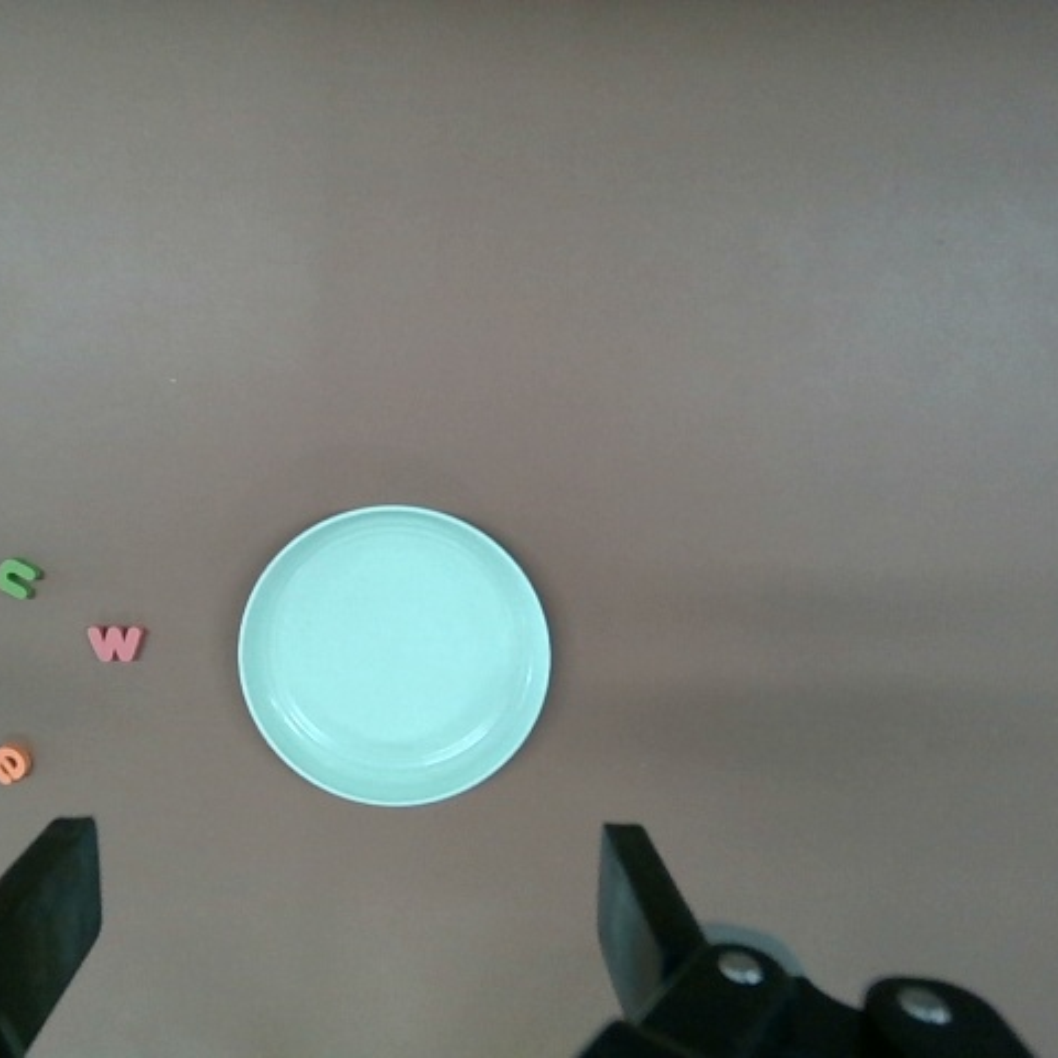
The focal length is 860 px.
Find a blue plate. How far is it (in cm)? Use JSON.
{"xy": [395, 638], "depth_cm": 55.7}
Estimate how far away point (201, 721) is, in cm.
58.0
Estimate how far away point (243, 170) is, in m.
0.519
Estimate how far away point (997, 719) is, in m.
0.547
